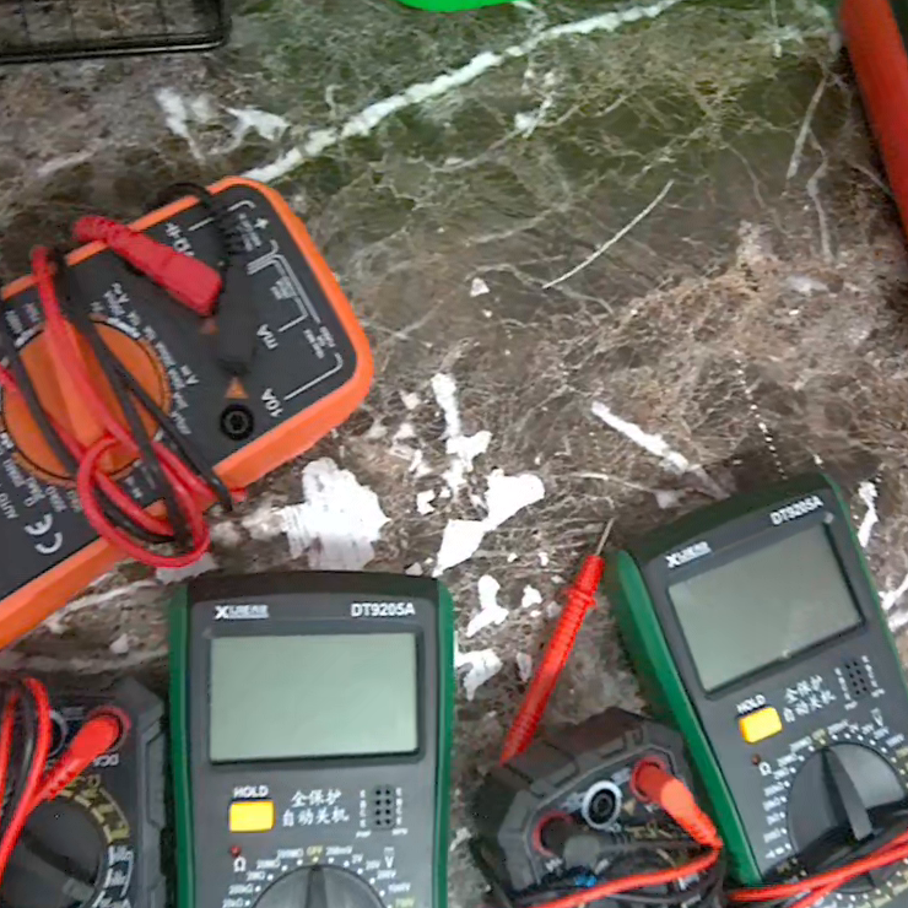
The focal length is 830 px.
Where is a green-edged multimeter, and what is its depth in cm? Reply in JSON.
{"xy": [308, 657], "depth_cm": 25.0}
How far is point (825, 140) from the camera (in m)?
0.33
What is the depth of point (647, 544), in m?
0.28
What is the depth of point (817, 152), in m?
0.33
